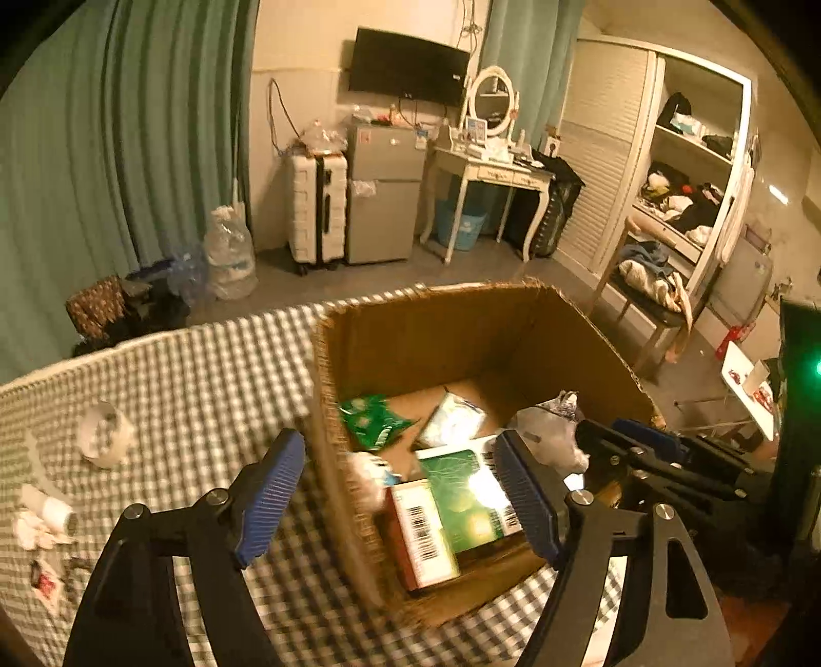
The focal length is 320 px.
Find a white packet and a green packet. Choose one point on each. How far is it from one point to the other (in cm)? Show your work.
White packet: at (452, 418), depth ≈ 32.2 cm
Green packet: at (372, 418), depth ≈ 30.4 cm
Difference across the image ≈ 8.1 cm
Depth difference = 32.2 - 30.4 = 1.8 cm
Distance = sqrt(difference across the image^2 + depth difference^2) = sqrt(8.1^2 + 1.8^2) = 8.3 cm
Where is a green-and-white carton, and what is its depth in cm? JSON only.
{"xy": [467, 493], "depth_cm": 21.6}
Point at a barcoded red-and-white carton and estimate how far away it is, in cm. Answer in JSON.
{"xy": [424, 534], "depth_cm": 16.4}
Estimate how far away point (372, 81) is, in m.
1.27
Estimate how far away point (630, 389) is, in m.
0.23
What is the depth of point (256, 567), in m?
0.22
